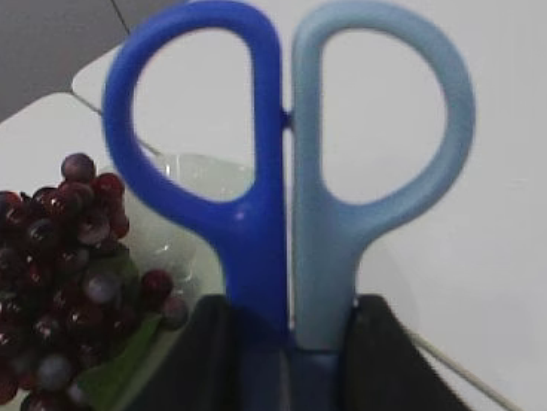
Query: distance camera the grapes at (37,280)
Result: ~384 mm
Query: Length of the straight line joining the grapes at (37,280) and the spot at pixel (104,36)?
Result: ~773 mm
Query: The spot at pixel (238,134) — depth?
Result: ~560 mm
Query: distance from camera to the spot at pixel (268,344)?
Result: ~113 mm
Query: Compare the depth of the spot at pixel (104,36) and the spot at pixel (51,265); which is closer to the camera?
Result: the spot at pixel (51,265)
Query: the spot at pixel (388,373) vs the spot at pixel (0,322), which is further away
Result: the spot at pixel (0,322)
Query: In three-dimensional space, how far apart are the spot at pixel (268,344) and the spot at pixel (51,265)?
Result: ~299 mm
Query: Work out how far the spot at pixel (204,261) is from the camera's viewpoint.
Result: ~454 mm
